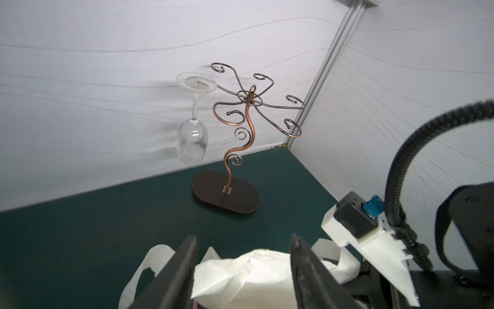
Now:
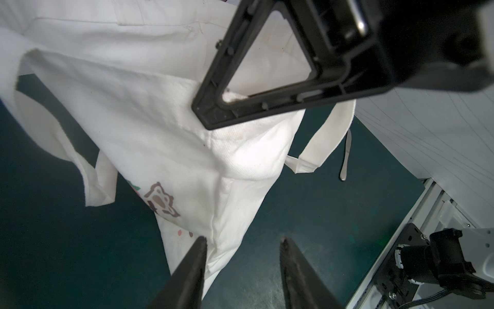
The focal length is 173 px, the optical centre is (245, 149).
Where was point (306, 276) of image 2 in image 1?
on the gripper
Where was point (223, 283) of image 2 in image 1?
out of view
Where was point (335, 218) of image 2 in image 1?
out of view
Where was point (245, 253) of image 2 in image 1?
out of view
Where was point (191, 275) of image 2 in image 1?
on the gripper
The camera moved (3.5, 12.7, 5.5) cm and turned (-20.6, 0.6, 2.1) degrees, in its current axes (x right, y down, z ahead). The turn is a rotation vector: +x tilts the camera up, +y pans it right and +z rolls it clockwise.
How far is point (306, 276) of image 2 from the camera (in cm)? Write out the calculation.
Same point in image 1: it moves with the camera, so can't triangulate
Depth by eye ~ 6.8 cm
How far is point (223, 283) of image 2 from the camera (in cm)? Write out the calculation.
Same point in image 1: out of view, so can't triangulate
Depth by eye ~ 29.3 cm
